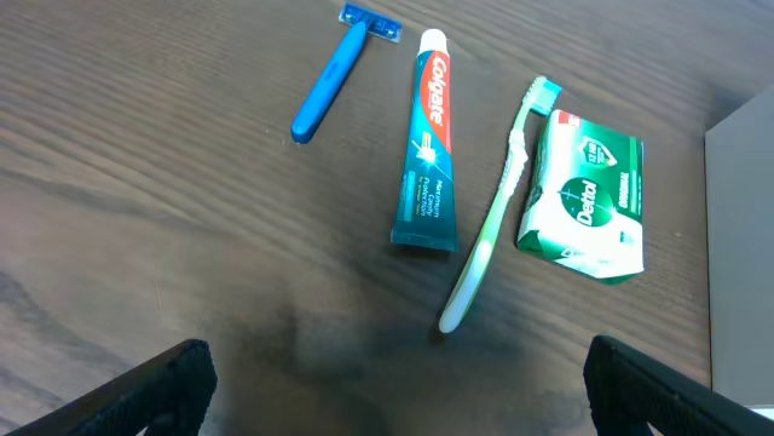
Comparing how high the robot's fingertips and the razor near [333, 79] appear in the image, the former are lower.
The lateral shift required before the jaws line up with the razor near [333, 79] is 0.032 metres left.
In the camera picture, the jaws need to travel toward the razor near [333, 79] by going up.
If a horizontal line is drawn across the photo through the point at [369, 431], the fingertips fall above it.
